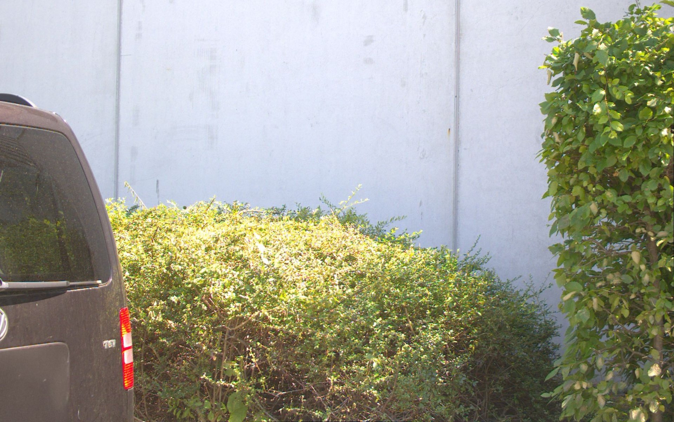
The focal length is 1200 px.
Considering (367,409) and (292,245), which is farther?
(292,245)

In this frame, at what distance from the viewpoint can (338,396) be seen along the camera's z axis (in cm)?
515

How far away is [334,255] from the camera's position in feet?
18.0

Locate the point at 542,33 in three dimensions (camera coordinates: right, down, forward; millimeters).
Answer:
(1233, -1017, 7139)

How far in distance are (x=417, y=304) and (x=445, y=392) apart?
40 cm

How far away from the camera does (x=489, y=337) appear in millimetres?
5561

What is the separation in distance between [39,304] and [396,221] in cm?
395

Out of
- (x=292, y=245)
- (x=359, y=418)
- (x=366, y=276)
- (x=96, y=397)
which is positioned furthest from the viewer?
(x=292, y=245)

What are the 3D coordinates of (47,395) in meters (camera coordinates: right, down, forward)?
(-0.97, 0.63, 4.05)

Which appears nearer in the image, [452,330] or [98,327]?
[98,327]

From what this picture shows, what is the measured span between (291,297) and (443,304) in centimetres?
68

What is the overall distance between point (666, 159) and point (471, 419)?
1429mm

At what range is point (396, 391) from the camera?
4.80m

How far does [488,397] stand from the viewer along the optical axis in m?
5.81

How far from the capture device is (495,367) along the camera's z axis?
237 inches

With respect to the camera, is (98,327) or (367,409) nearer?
(98,327)

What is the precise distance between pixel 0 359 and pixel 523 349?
9.45ft

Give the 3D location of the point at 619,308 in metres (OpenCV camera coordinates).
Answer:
(1.11, 0.39, 4.69)

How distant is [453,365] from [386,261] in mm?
797

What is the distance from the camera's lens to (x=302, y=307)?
5.03m

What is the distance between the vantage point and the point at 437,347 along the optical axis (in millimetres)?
4984

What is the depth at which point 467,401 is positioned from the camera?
548 centimetres

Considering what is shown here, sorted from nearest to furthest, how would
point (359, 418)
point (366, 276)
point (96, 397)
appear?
1. point (96, 397)
2. point (359, 418)
3. point (366, 276)
